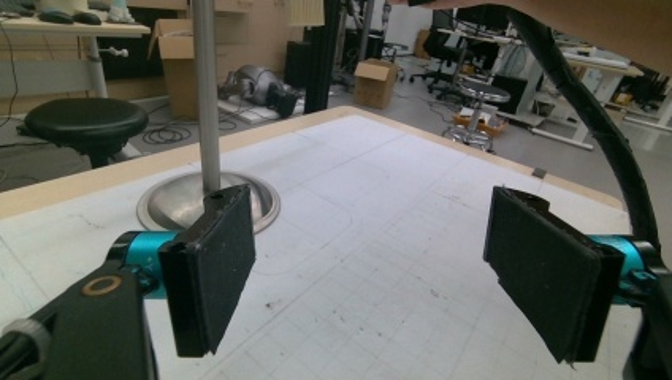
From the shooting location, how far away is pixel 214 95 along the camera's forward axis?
0.326m

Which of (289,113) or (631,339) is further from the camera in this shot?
(289,113)

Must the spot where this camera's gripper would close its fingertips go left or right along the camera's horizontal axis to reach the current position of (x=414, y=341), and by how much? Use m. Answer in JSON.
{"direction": "right", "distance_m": 0.050}

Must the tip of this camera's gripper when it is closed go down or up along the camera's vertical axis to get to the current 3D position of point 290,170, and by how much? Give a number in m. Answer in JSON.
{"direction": "up", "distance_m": 0.034}

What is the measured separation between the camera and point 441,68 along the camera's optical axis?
378.1 cm

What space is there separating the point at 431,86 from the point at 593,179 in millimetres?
1920

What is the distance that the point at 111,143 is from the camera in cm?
103.2

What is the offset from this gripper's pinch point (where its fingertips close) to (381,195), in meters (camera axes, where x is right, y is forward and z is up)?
(0.049, 0.337, 0.000)

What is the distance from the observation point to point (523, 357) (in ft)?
0.859

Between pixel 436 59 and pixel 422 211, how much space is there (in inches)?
155.14

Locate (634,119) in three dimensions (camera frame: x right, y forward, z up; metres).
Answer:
(3.219, 3.679, 0.757)

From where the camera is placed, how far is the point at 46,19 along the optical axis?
3.965ft

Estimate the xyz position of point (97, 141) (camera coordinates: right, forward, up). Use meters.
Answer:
(-0.693, 0.991, 0.139)

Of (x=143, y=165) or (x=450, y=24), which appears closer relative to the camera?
(x=143, y=165)

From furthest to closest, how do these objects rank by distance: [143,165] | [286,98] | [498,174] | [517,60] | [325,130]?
1. [517,60]
2. [286,98]
3. [325,130]
4. [498,174]
5. [143,165]

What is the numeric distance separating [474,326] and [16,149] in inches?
86.99

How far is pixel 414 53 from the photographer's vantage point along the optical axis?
4.157 metres

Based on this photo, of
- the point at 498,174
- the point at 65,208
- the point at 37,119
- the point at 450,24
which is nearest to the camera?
the point at 65,208

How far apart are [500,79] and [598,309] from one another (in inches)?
142.43

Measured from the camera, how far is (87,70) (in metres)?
1.613

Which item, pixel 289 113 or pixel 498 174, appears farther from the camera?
pixel 289 113

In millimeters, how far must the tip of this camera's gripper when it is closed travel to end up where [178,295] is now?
65

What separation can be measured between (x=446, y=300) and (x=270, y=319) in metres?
0.154

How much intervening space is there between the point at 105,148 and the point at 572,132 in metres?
3.661

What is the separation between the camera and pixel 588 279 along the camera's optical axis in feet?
0.209

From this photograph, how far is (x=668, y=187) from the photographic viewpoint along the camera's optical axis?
92.68 inches

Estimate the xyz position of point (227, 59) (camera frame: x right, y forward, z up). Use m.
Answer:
(-0.896, 2.826, 1.075)
